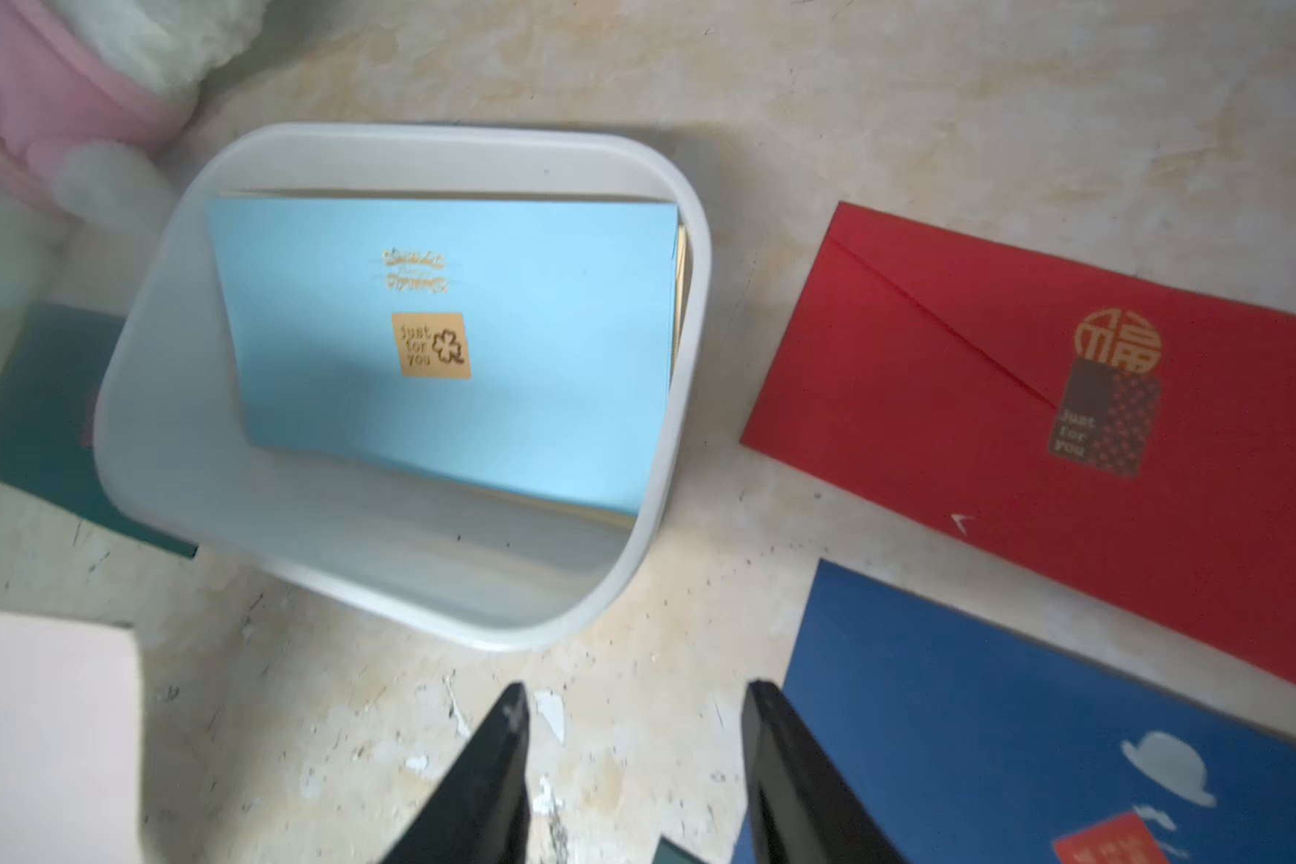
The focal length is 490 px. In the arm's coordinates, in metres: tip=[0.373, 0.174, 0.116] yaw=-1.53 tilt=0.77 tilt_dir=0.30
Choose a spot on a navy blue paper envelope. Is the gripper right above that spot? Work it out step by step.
Navy blue paper envelope: pixel (965, 722)
Going straight down, the gripper lands at: (690, 645)
Error right in the image ≈ 0.092 m
Error up in the image ≈ -0.020 m
Image right, in the arm's axes = (cos(yaw), sin(yaw)) = (cos(-1.53), sin(-1.53)) = (0.041, -0.999)
Image up, in the arm's axes = (-sin(yaw), cos(yaw)) = (0.999, 0.041)
Move = error right · image right + error up · image up = 0.092 · (0.041, -0.999) + (-0.020) · (0.999, 0.041) = (-0.016, -0.093) m
New position = tip + move = (0.373, 0.174) + (-0.016, -0.093) = (0.357, 0.081) m
Distance to move = √((-0.016)² + (-0.093)²) = 0.094 m
Lined up (within 0.02 m)? 0.094 ≥ 0.02, so no
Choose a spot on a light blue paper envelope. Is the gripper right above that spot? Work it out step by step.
Light blue paper envelope: pixel (448, 344)
Going straight down, the gripper lands at: (690, 645)
Error right in the image ≈ -0.093 m
Error up in the image ≈ 0.111 m
Image right, in the arm's axes = (cos(yaw), sin(yaw)) = (cos(-1.53), sin(-1.53)) = (0.041, -0.999)
Image up, in the arm's axes = (-sin(yaw), cos(yaw)) = (0.999, 0.041)
Move = error right · image right + error up · image up = -0.093 · (0.041, -0.999) + 0.111 · (0.999, 0.041) = (0.107, 0.097) m
New position = tip + move = (0.373, 0.174) + (0.107, 0.097) = (0.480, 0.271) m
Distance to move = √(0.107² + 0.097²) = 0.144 m
Lined up (within 0.02 m)? 0.144 ≥ 0.02, so no
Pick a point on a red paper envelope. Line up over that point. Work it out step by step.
Red paper envelope: pixel (1004, 427)
Going straight down, the gripper lands at: (690, 645)
Error right in the image ≈ 0.119 m
Error up in the image ≈ 0.075 m
Image right, in the arm's axes = (cos(yaw), sin(yaw)) = (cos(-1.53), sin(-1.53)) = (0.041, -0.999)
Image up, in the arm's axes = (-sin(yaw), cos(yaw)) = (0.999, 0.041)
Move = error right · image right + error up · image up = 0.119 · (0.041, -0.999) + 0.075 · (0.999, 0.041) = (0.080, -0.116) m
New position = tip + move = (0.373, 0.174) + (0.080, -0.116) = (0.453, 0.058) m
Distance to move = √(0.080² + (-0.116)²) = 0.141 m
Lined up before moving (within 0.02 m)? 0.141 ≥ 0.02, so no
